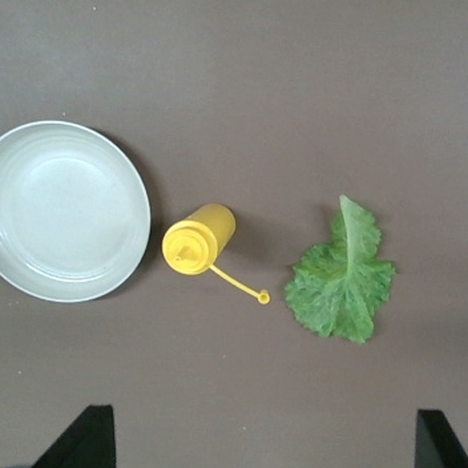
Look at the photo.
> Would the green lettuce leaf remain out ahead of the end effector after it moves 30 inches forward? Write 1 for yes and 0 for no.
0
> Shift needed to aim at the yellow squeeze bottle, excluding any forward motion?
3.1 inches to the left, 0.8 inches up
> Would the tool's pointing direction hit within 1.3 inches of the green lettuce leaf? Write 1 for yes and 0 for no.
0
